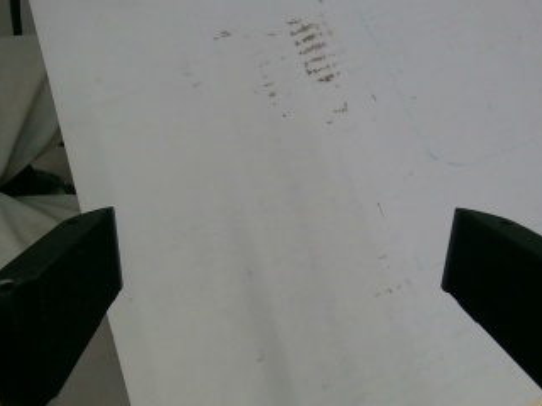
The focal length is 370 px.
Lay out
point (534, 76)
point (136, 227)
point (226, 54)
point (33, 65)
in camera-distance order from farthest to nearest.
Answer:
point (33, 65) > point (534, 76) > point (226, 54) > point (136, 227)

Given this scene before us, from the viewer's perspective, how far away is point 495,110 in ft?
1.191

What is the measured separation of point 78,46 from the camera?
1.042 ft

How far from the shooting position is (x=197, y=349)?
0.275 metres

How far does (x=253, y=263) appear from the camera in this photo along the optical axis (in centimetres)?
29.6

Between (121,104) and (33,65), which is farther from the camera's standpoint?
(33,65)

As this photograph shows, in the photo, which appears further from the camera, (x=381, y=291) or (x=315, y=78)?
(x=315, y=78)

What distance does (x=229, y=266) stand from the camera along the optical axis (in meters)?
0.293

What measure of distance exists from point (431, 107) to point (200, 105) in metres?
0.214

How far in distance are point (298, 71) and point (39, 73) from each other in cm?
33.6

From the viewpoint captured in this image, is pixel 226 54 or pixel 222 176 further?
pixel 226 54

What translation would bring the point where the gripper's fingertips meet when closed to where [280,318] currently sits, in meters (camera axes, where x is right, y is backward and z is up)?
(0.006, -0.176, -0.084)

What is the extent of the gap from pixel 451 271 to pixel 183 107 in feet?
0.889

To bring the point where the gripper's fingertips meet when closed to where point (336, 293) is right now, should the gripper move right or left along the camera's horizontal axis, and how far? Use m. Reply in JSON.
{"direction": "right", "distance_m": 0.050}

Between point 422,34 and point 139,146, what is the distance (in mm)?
294

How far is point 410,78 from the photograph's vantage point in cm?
35.8

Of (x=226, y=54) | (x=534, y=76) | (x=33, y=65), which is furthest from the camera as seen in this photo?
(x=33, y=65)

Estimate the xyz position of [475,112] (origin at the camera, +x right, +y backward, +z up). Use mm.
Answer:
(192, -360, 86)

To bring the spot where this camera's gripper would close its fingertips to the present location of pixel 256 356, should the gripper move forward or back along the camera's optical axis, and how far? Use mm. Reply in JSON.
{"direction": "forward", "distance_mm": 167}

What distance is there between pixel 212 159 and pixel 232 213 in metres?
0.050

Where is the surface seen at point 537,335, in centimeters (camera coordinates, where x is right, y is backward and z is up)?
(5.2, -7.5, -2.6)

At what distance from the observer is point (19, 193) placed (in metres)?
0.490

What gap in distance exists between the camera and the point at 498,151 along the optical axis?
353mm

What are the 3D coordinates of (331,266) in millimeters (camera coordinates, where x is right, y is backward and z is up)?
(48, -304, -52)

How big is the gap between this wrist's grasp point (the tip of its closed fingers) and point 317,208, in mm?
205

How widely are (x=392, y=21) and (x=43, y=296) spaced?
0.399 m

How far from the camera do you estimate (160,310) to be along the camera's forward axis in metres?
0.277
